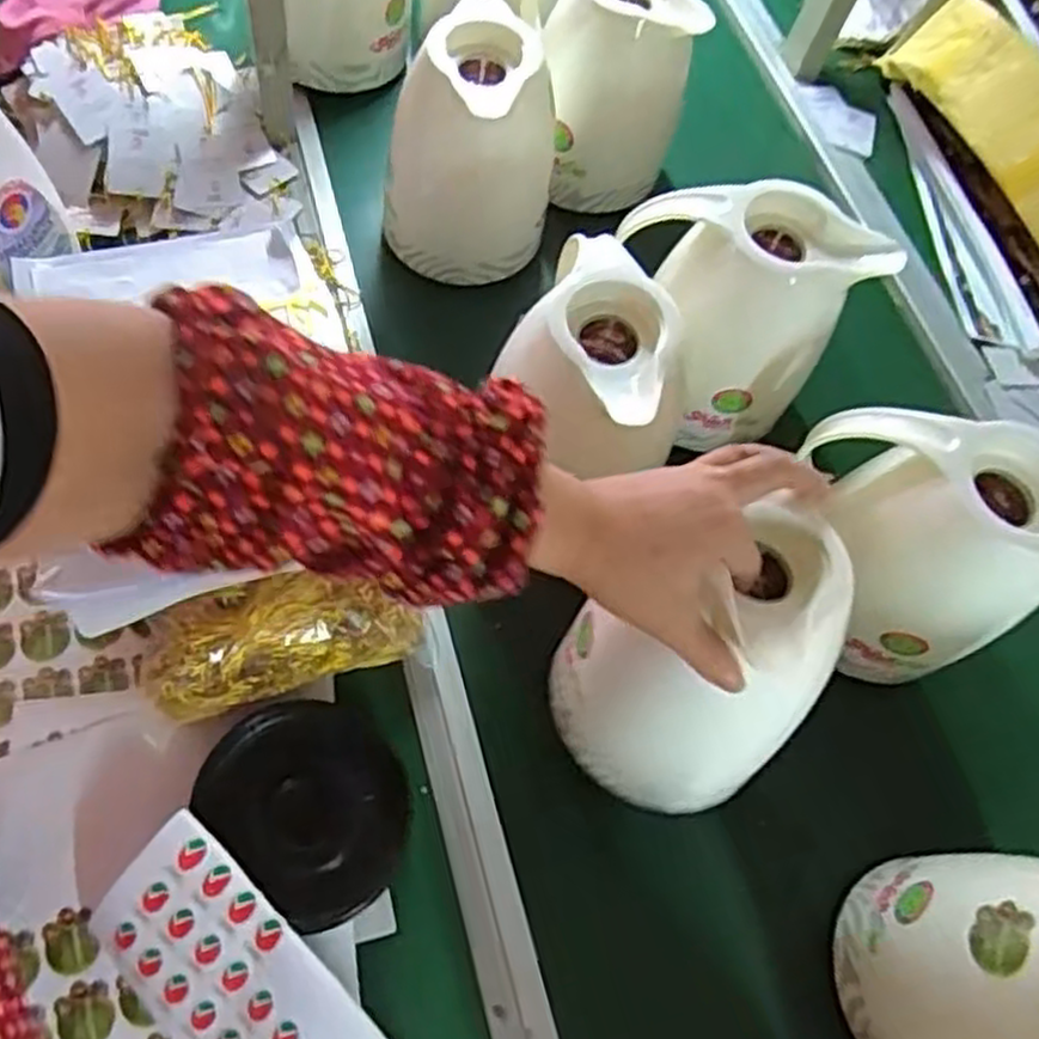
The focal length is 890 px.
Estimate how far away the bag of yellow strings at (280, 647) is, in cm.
58.7
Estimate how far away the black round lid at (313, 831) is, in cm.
57.4
